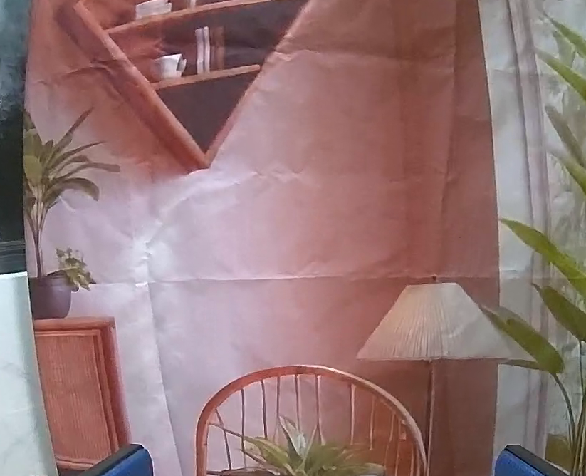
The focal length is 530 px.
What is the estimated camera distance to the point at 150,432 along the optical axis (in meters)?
0.91

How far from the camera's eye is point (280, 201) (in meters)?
0.85

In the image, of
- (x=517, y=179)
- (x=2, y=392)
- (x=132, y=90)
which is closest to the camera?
(x=517, y=179)

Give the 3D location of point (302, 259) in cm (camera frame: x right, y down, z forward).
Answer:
(1.6, 3.4, 84.2)

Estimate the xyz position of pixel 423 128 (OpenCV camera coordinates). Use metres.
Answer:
(0.198, -0.173, 0.795)

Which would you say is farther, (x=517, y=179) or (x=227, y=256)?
(x=227, y=256)

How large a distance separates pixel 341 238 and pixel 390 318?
0.15 meters

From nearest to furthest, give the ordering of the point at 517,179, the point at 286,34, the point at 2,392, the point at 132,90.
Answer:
the point at 517,179 < the point at 286,34 < the point at 132,90 < the point at 2,392

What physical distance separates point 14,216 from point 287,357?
872mm

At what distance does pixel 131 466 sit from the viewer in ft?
0.40

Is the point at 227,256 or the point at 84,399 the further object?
the point at 84,399

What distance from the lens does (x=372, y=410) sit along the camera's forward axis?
812 mm

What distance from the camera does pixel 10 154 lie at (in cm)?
126.2

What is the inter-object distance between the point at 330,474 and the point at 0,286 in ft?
2.75

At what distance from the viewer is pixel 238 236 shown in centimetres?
87.0

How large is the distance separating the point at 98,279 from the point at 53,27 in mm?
552

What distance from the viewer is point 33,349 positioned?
1.11 metres

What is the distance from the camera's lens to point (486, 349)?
2.521 ft

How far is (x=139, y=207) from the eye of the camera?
917mm

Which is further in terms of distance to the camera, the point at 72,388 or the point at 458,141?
the point at 72,388

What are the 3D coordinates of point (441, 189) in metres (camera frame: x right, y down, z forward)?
(0.223, -0.078, 0.788)

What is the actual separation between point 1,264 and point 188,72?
0.68m

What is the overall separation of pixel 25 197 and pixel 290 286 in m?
0.58
